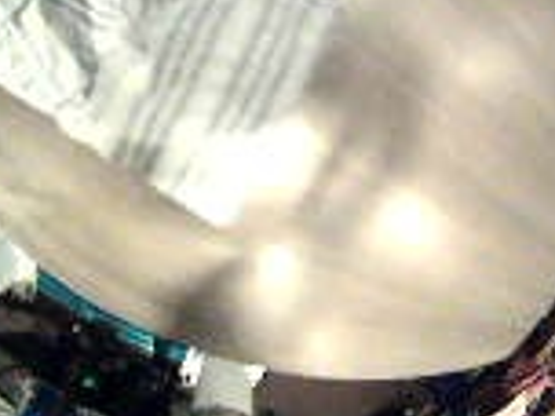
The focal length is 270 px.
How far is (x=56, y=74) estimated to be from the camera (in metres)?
0.18

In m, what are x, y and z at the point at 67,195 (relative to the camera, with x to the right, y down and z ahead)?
(-0.258, 0.004, 0.301)

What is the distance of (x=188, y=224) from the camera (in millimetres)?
316

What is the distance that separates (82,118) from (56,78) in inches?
1.74

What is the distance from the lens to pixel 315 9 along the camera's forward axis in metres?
0.17

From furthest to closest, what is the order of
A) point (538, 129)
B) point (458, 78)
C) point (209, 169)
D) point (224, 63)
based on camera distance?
1. point (538, 129)
2. point (458, 78)
3. point (209, 169)
4. point (224, 63)

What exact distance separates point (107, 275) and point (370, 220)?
1.107 ft

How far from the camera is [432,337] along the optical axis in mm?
417

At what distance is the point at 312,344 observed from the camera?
39.5cm

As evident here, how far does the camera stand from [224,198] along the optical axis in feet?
0.80

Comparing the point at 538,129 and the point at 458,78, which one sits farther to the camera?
the point at 538,129

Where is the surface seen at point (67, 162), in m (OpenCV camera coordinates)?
(-0.251, -0.034, 0.286)

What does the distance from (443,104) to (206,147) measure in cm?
26.8

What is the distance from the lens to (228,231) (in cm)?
32.0

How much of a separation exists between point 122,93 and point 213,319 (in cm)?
29.5

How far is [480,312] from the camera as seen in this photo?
0.41 meters

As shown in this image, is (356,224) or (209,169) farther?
(356,224)

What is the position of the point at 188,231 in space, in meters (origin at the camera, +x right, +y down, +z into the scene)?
(-0.101, 0.030, 0.319)

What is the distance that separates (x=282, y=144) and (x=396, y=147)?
0.420 feet

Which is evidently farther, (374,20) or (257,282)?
(257,282)

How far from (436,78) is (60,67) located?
15.36 inches

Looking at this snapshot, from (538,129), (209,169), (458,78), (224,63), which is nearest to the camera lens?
(224,63)

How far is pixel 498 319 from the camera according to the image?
0.43 meters
